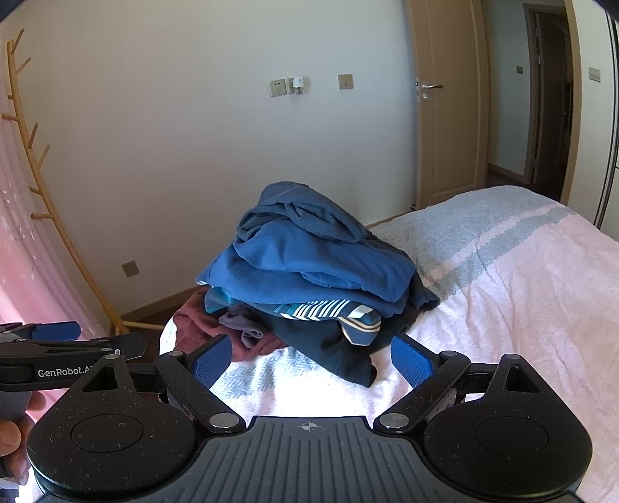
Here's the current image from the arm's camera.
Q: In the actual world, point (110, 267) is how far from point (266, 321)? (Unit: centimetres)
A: It's about 115.9 cm.
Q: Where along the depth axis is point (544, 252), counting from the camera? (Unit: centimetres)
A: Approximately 62.4 cm.
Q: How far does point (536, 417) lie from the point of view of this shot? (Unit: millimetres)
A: Point (536, 417) sits about 47 mm away.
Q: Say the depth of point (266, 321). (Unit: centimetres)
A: About 50.8 cm.
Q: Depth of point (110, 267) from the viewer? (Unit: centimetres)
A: The depth is 119.2 cm.
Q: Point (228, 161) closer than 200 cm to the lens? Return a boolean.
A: True
